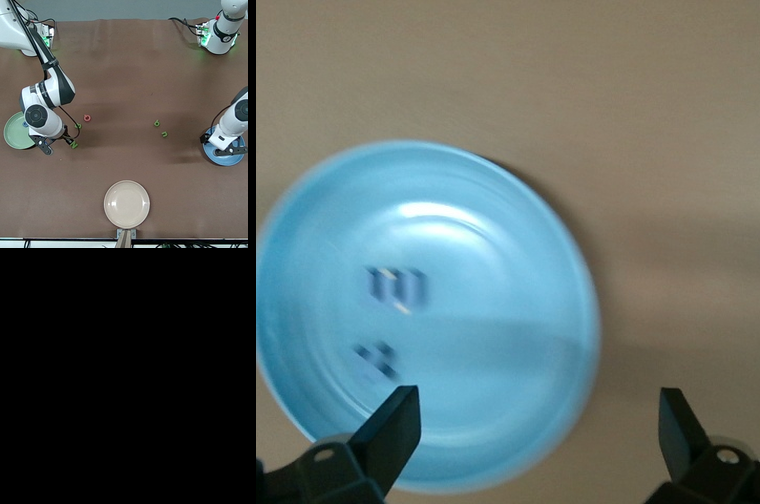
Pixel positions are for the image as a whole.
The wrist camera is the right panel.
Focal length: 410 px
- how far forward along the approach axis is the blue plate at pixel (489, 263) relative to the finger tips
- About 79 mm.
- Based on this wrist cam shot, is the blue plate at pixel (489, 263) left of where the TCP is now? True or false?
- True.
